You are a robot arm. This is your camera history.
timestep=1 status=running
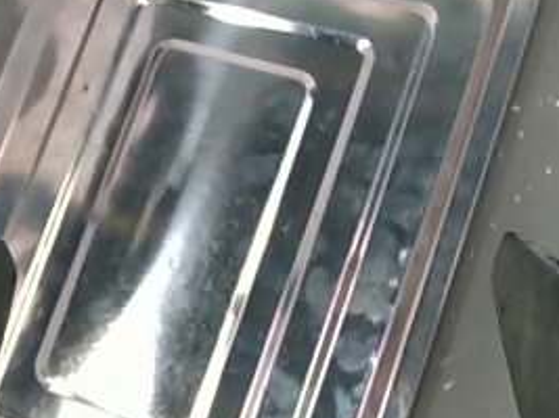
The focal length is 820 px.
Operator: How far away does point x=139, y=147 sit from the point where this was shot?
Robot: 40.0 cm
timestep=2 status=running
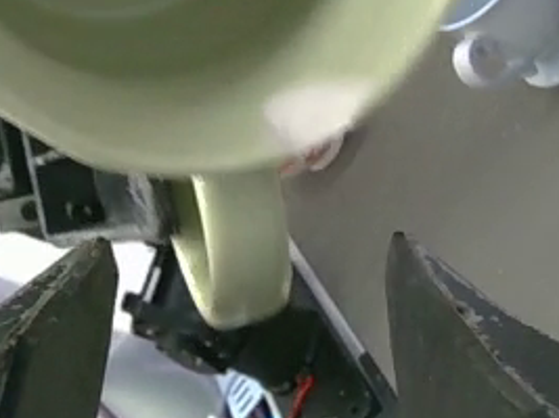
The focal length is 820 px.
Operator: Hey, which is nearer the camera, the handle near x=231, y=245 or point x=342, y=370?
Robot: the handle near x=231, y=245
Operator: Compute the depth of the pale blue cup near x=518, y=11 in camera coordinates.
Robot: 49.0 cm
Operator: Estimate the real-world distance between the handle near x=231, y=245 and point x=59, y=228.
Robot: 9.8 cm
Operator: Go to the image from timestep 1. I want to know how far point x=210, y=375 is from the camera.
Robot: 36.9 cm
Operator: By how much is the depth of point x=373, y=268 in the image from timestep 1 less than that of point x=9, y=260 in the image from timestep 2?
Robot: 17.3 cm
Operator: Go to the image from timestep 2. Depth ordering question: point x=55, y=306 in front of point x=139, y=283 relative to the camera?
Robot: yep
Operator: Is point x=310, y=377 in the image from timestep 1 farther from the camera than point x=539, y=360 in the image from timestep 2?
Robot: yep
